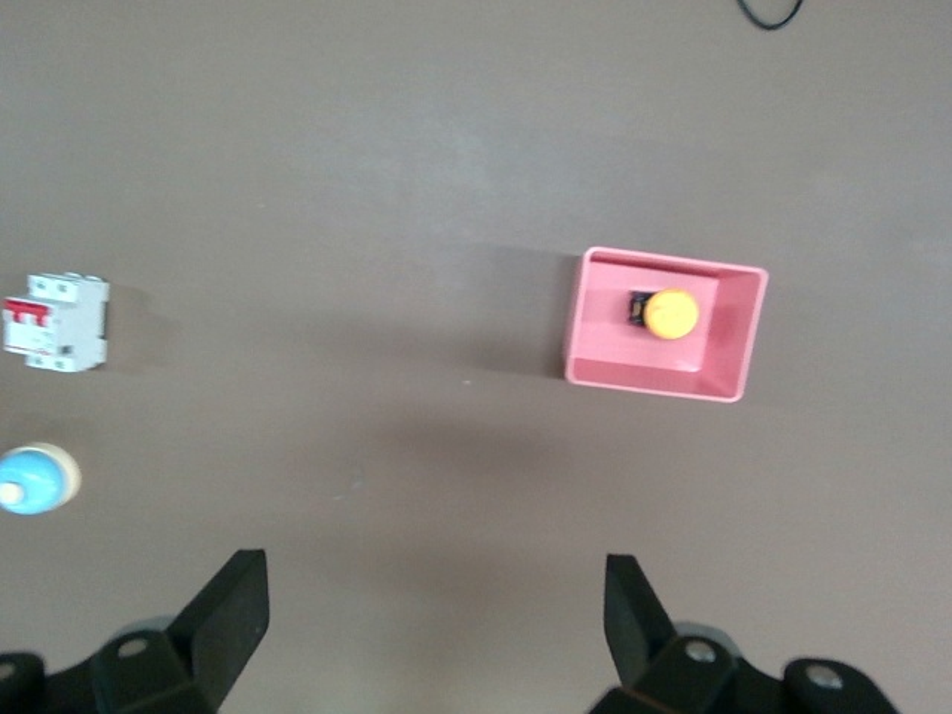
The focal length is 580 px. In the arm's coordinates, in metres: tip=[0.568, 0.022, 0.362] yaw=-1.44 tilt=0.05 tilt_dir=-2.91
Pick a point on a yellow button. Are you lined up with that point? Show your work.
Yellow button: at (671, 313)
Where the gripper would land: (462, 359)
Gap right in the picture ≈ 0.166 m
Gap up in the picture ≈ 0.047 m
Picture right, in the arm's axes = (cos(yaw), sin(yaw)) = (cos(-1.44), sin(-1.44)) = (0.130, -0.991)
Picture up, in the arm's axes = (-sin(yaw), cos(yaw)) = (0.991, 0.130)
Move = gap right * picture right + gap up * picture up = 0.166 * (0.130, -0.991) + 0.047 * (0.991, 0.130) = (0.068, -0.158) m
New position = tip + move = (0.568, 0.022) + (0.068, -0.158) = (0.636, -0.136) m
Length of the move = sqrt(0.068^2 + (-0.158)^2) = 0.172 m
Lined up (within 0.02 m)? 0.172 >= 0.02, so no
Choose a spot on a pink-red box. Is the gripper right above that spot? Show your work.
Pink-red box: at (656, 371)
Where the gripper would land: (462, 359)
Gap right in the picture ≈ 0.177 m
Gap up in the picture ≈ -0.011 m
Picture right, in the arm's axes = (cos(yaw), sin(yaw)) = (cos(-1.44), sin(-1.44)) = (0.130, -0.991)
Picture up, in the arm's axes = (-sin(yaw), cos(yaw)) = (0.991, 0.130)
Move = gap right * picture right + gap up * picture up = 0.177 * (0.130, -0.991) + (-0.011) * (0.991, 0.130) = (0.012, -0.177) m
New position = tip + move = (0.568, 0.022) + (0.012, -0.177) = (0.580, -0.155) m
Length of the move = sqrt(0.012^2 + (-0.177)^2) = 0.177 m
Lined up (within 0.02 m)? 0.177 >= 0.02, so no
